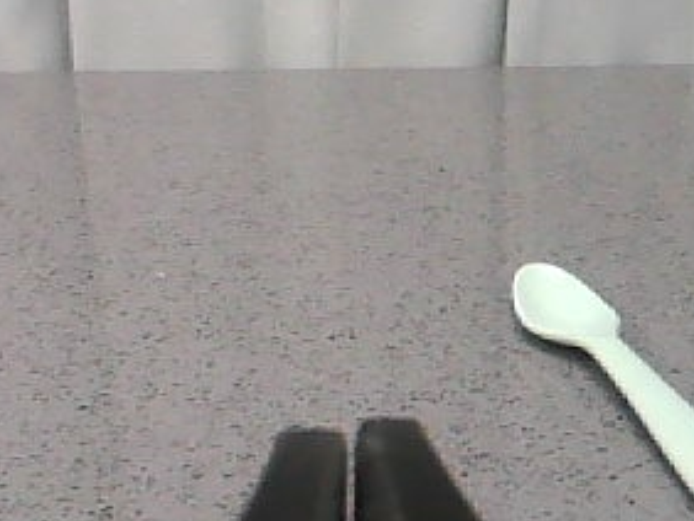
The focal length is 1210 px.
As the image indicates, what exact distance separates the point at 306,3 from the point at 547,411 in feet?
1.451

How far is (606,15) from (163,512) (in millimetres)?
522

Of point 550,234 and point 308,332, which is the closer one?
point 308,332

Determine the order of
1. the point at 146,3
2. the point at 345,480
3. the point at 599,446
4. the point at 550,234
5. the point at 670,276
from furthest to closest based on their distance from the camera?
1. the point at 146,3
2. the point at 550,234
3. the point at 670,276
4. the point at 599,446
5. the point at 345,480

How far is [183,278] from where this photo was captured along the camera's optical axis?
47.5 cm

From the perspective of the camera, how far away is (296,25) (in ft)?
2.515

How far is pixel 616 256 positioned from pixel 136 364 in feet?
0.643

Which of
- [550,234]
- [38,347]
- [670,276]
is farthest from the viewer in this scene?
[550,234]

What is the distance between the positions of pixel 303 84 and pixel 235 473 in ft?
1.363

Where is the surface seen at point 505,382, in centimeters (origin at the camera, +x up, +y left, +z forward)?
(-3.9, -5.1, 39.6)

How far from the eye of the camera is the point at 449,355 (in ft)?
1.361

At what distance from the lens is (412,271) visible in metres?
0.477

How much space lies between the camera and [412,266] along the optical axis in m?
0.482

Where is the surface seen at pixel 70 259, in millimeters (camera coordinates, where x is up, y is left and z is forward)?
(0, 112, 495)

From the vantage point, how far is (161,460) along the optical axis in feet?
1.170

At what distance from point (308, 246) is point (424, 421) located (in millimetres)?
144

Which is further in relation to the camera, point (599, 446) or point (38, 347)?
point (38, 347)

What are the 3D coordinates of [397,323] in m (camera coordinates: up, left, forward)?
(-0.022, -0.018, 0.435)

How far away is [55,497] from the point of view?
341 mm

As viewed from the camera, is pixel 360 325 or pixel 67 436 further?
pixel 360 325

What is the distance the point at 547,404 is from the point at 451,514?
0.955 ft

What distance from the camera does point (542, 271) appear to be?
1.454ft

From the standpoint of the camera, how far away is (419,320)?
0.437 metres
